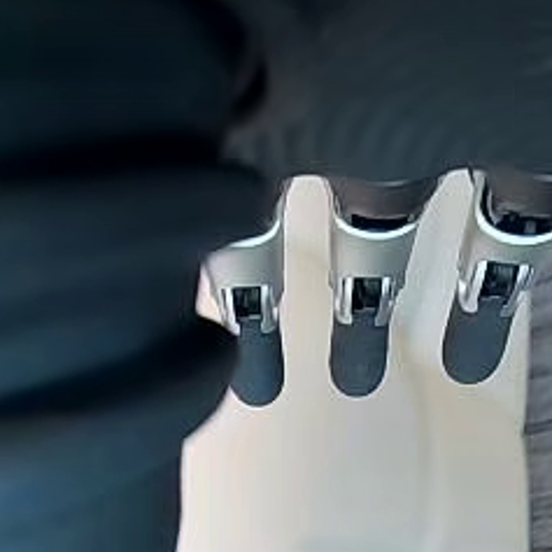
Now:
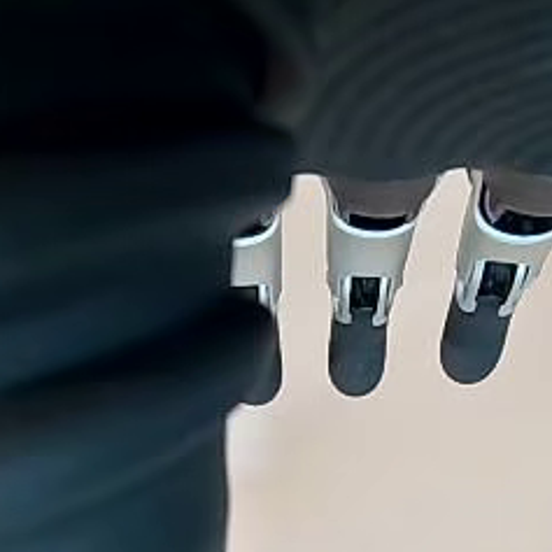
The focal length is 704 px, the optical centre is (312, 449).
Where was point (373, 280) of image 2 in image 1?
on the gripper
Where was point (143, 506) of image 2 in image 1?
on the gripper
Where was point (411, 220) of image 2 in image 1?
on the gripper
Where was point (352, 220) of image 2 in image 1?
on the gripper
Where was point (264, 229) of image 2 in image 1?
on the gripper
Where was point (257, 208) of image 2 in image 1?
on the gripper
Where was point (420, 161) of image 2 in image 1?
on the gripper
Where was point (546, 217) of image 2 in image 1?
on the gripper
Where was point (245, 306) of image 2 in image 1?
on the gripper
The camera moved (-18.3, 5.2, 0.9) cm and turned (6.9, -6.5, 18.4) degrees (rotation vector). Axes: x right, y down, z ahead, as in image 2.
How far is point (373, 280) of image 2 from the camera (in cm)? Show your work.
Same point in image 1: it moves with the camera, so can't triangulate
Estimated depth ≈ 16.0 cm
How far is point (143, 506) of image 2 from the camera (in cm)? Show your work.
Same point in image 1: it moves with the camera, so can't triangulate
Estimated depth ≈ 5.9 cm
